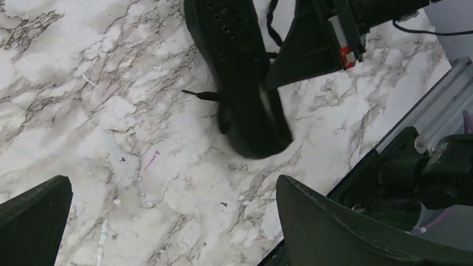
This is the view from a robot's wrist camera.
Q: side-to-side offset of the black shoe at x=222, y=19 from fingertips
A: 1.9 in right.
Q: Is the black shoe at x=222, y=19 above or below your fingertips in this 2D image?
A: Above.
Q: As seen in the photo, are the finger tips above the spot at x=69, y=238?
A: Yes.
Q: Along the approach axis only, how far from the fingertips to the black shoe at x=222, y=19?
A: 11.3 in.
